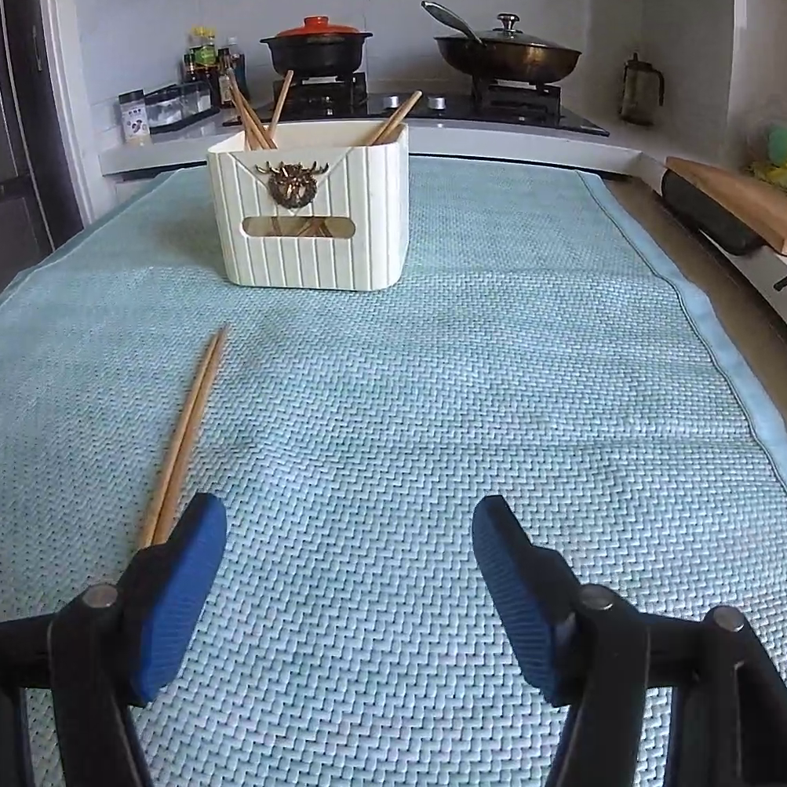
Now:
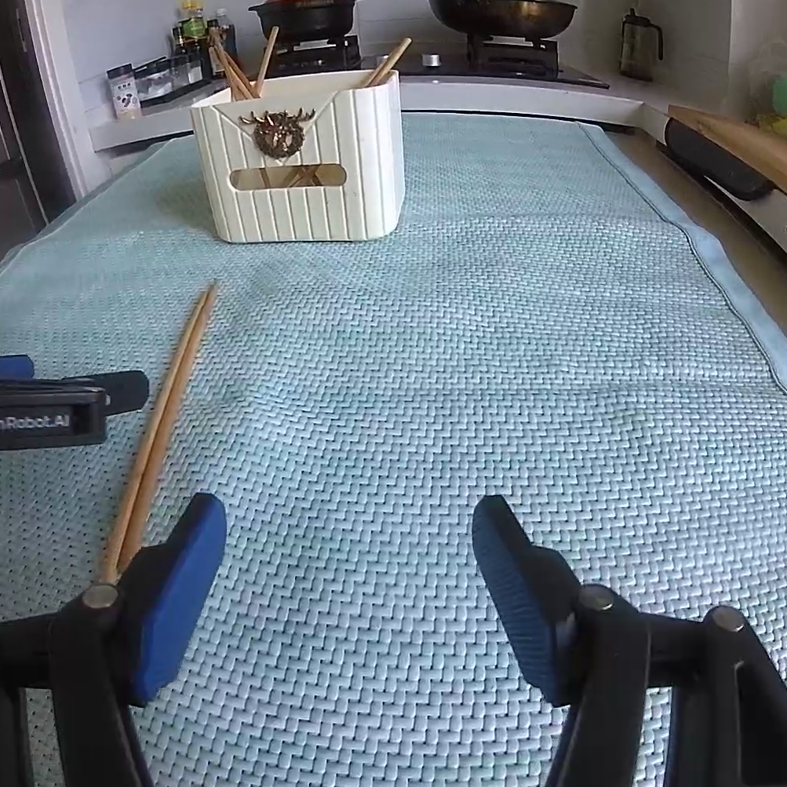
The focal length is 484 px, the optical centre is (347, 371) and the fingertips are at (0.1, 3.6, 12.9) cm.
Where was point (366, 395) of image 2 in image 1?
[369, 446]
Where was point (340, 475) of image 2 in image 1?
[345, 521]
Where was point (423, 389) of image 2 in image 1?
[422, 442]
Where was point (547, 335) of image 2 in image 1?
[539, 392]
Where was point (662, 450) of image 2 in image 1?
[641, 504]
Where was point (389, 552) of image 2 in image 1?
[389, 593]
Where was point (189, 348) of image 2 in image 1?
[201, 391]
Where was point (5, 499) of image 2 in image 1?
[22, 527]
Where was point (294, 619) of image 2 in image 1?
[302, 651]
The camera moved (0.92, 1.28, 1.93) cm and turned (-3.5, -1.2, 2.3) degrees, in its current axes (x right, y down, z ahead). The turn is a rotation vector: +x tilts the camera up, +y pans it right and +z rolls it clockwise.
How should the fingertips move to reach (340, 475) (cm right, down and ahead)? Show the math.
Match in image 1: (345, 521)
Lens distortion: small
Corrected for the turn = (345, 521) rotated by (3.5, 1.2, -2.3) degrees = (360, 489)
Disparity in x = 360 − 340 = 20 px
Pixels from centre = 360 − 347 = 13 px
Depth = (focal length × move right − pixels from centre × move ahead) / disparity = (484 × 0.92 − 13 × 1.93) / 20 = (445.28 − 25.09) / 20 = 420.19 / 20 = 21.0 cm
Right of the camera = (x − centre x) × depth / focal length = (340 − 347) × 21.0 / 484 = -0.3 cm
Down from the camera = (y − centre y) × depth / focal length = (475 − 371) × 21.0 / 484 = 4.5 cm
Offset = (right, down, depth) − fingertips = (-0.3, 4.5, 21.0) − (0.1, 3.6, 12.9) = (-0.4, 0.9, 8.1) cm
Between the fingers? no
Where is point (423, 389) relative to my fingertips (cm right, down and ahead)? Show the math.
Match in image 1: (422, 442)
Lens distortion: too large to triangulate
Depth ≈ 25.2 cm
Right of the camera = (x − centre x) × depth / focal length = (423 − 347) × 25.2 / 484 = 4.0 cm
Down from the camera = (y − centre y) × depth / focal length = (389 − 371) × 25.2 / 484 = 0.9 cm
Offset = (right, down, depth) − fingertips = (4.0, 0.9, 25.2) − (0.1, 3.6, 12.9) = (3.9, -2.7, 12.3) cm
Between the fingers? no
